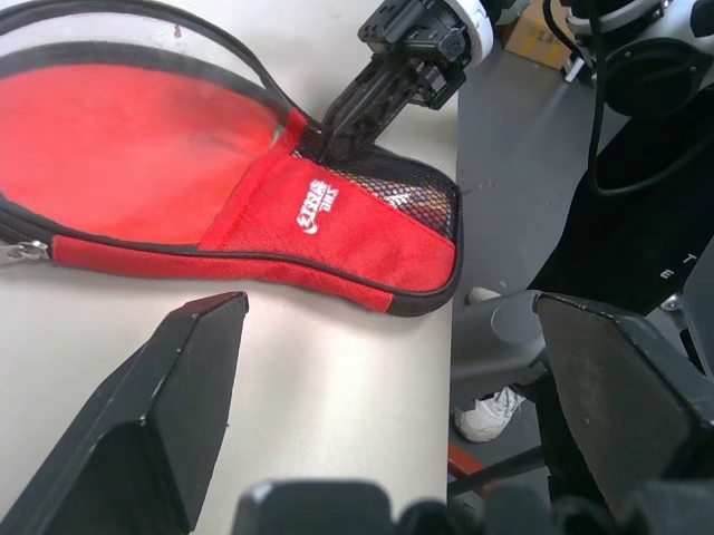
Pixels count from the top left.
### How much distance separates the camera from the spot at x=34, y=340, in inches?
Close to 6.5 in.

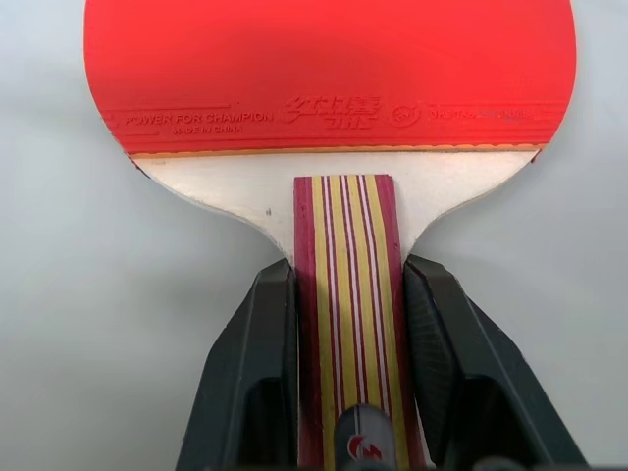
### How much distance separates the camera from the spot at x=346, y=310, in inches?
Close to 3.1 in.

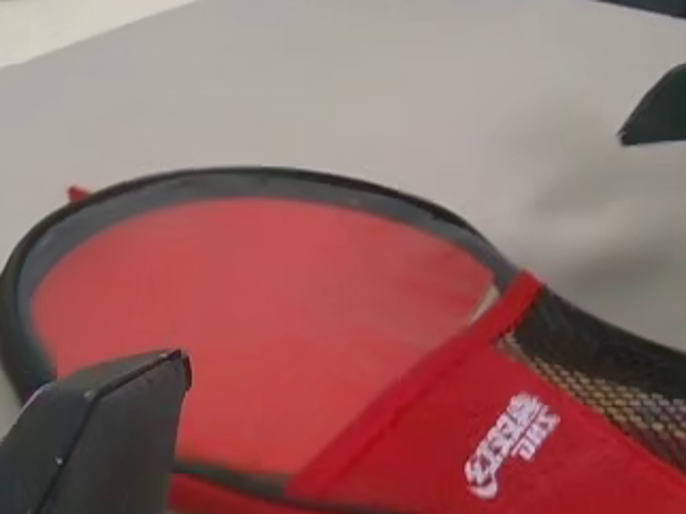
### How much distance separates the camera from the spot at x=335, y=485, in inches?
Close to 8.4 in.

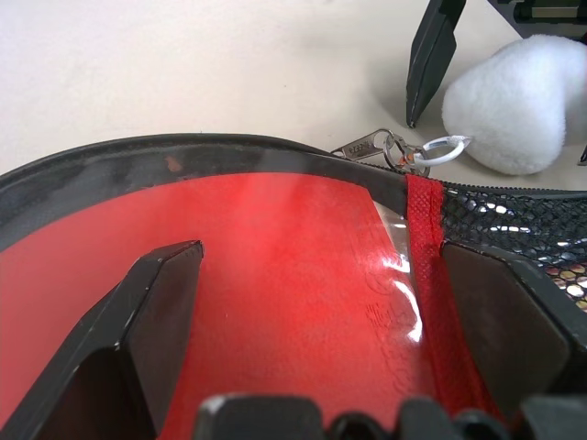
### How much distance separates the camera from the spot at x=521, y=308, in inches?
Close to 2.7 in.

